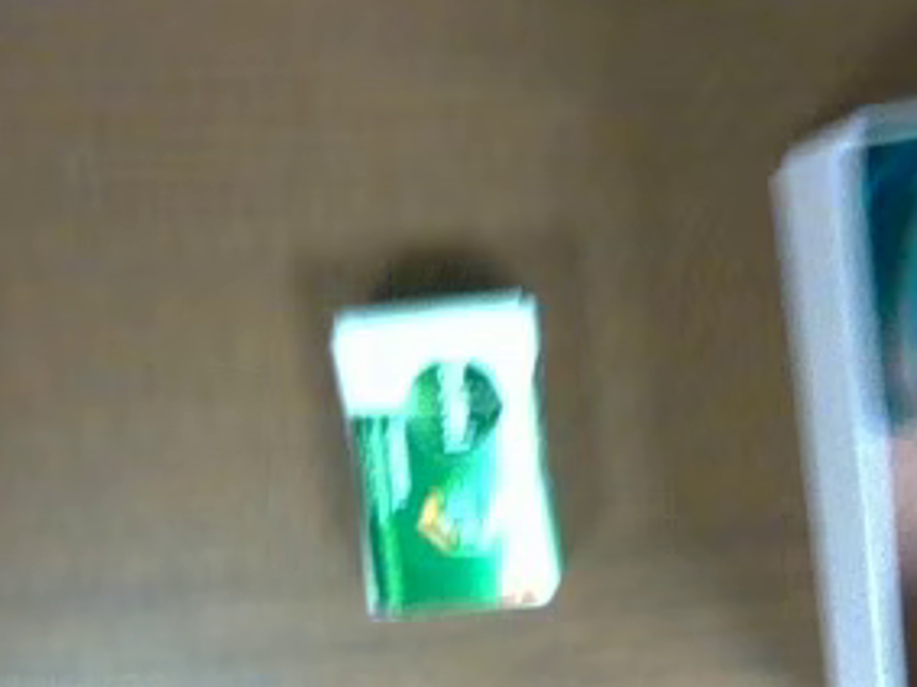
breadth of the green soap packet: 5.3 cm
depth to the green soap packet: 29.8 cm
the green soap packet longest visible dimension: 9.0 cm
